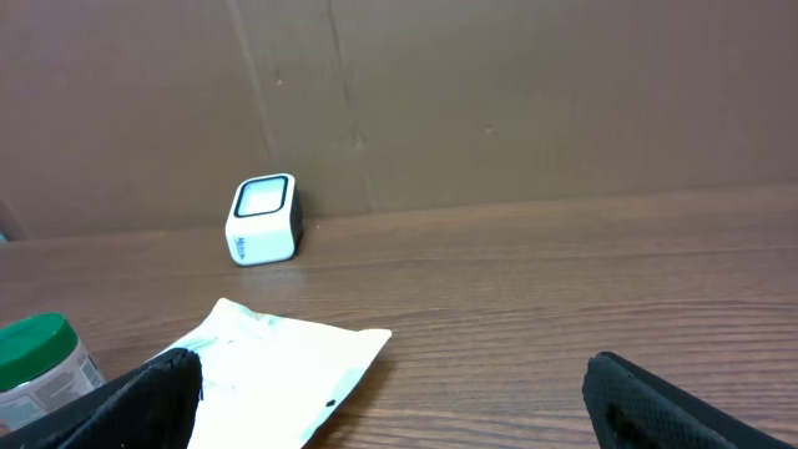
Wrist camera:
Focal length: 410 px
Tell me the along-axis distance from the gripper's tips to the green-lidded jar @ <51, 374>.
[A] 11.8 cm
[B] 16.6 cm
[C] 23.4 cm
[B] 16.6 cm
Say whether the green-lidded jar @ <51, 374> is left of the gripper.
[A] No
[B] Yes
[B] Yes
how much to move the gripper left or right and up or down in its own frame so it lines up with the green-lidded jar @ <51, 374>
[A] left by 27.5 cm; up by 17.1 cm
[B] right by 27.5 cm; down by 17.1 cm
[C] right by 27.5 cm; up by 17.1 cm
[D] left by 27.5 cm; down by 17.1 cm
[D] left by 27.5 cm; down by 17.1 cm
